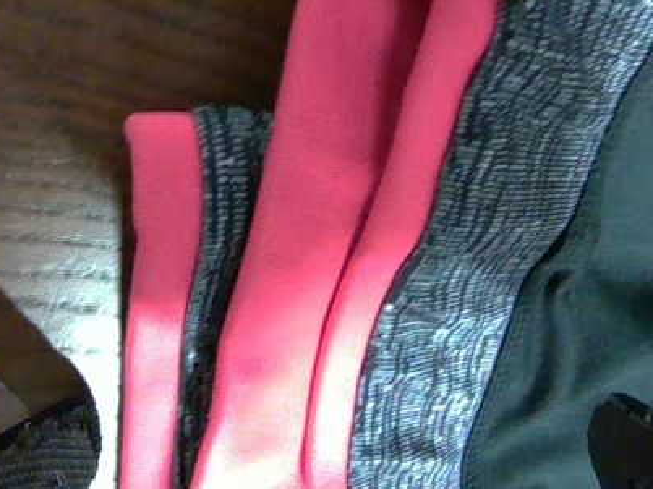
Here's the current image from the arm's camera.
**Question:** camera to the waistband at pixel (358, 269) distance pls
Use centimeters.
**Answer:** Somewhere near 8cm.

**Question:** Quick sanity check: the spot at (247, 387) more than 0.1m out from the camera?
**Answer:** no

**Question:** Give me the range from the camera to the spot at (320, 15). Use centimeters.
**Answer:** Roughly 7cm from the viewpoint.

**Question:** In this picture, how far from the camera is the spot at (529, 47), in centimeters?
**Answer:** 7cm.

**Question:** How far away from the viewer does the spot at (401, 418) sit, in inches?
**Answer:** It's about 4in away.

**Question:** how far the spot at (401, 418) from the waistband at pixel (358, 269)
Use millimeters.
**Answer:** I get 34mm.

